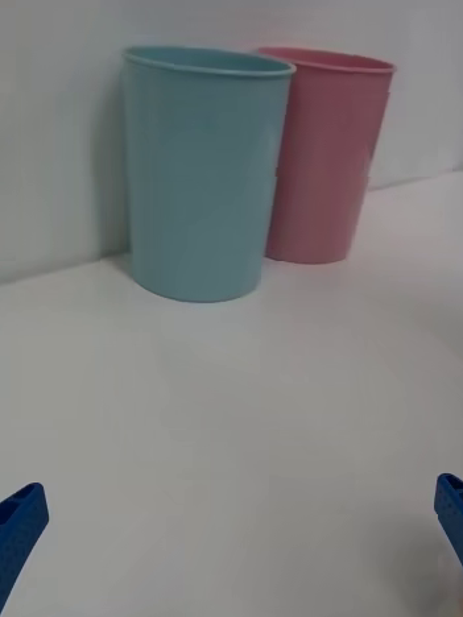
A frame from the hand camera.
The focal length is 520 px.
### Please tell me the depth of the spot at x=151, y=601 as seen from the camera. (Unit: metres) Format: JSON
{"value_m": 0.264}

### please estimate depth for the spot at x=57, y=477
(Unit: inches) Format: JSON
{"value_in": 13.3}

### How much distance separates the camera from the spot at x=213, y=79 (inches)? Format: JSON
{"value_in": 17.4}

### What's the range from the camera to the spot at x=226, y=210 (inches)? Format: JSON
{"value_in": 19.9}

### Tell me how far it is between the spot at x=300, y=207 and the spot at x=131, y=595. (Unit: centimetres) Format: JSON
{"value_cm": 45.9}

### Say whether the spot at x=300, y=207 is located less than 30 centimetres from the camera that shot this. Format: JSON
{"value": false}

